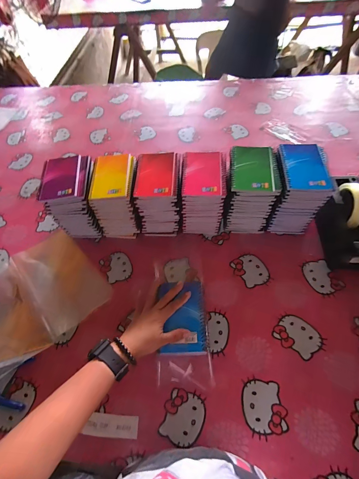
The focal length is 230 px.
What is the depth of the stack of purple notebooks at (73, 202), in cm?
59.0
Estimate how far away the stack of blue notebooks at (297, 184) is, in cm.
55.0
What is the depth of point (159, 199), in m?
0.529
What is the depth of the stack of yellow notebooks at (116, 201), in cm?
58.6
